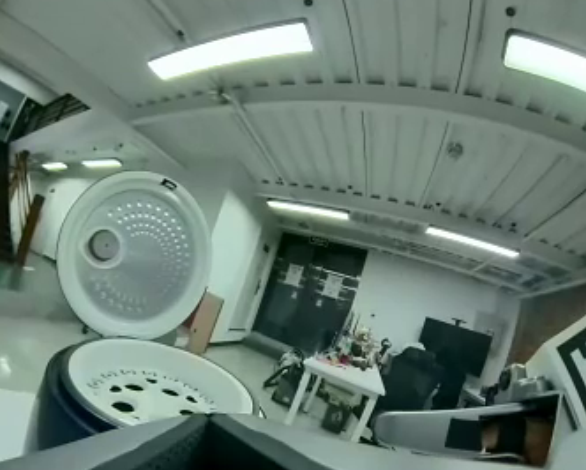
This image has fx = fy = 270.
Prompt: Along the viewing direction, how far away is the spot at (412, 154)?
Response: ~284.2 cm

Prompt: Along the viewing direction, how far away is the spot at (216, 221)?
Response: ~354.4 cm

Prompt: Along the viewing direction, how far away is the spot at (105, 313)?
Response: ~30.5 cm

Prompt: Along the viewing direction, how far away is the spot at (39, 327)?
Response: ~177.8 cm

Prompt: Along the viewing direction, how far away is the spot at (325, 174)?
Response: ~372.4 cm

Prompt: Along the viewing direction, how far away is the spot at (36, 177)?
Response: ~346.6 cm

